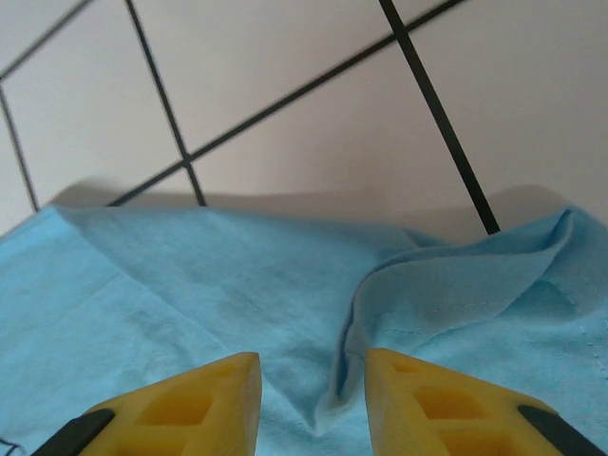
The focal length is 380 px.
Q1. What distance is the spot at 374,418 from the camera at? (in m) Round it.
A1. 0.08 meters, roughly.

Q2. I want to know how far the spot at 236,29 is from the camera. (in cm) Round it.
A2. 15 centimeters from the camera.

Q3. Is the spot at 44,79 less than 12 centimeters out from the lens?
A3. No.

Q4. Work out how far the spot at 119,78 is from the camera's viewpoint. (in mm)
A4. Maybe 178 millimeters.

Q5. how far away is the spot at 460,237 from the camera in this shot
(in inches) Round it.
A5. Around 5 inches.

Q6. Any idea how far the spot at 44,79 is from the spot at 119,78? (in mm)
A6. About 53 millimeters, straight-line.

